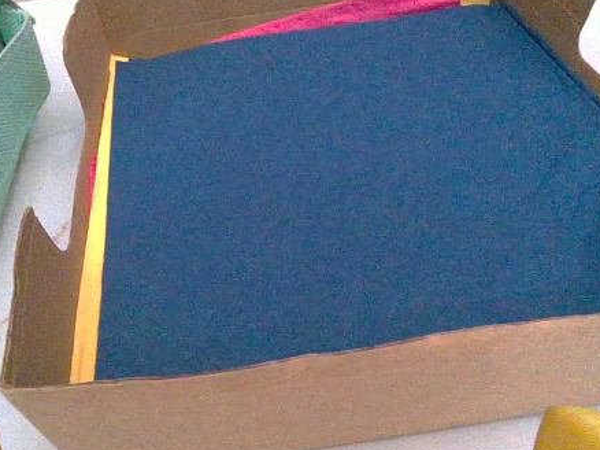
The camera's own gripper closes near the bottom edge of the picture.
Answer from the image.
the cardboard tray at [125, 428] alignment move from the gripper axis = 0.033 m left and 0.024 m down
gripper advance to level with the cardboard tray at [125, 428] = 0.025 m
